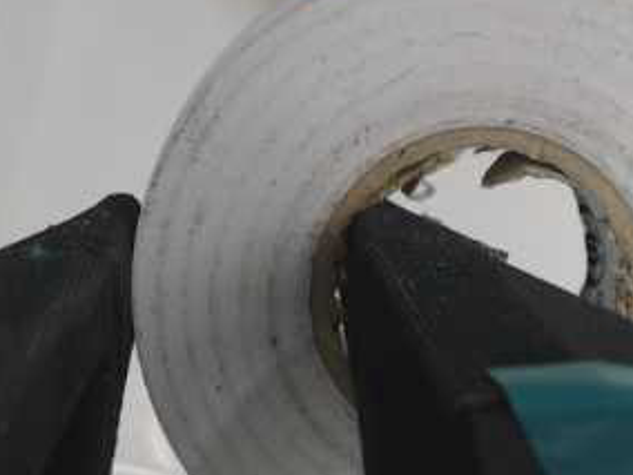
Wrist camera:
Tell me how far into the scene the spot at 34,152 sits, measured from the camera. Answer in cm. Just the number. 32.8
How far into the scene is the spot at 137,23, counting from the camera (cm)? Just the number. 32.7
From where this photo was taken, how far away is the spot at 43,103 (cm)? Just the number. 32.7
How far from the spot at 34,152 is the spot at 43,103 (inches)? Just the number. 0.5
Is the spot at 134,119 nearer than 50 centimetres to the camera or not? Yes.
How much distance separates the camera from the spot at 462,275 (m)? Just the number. 0.131
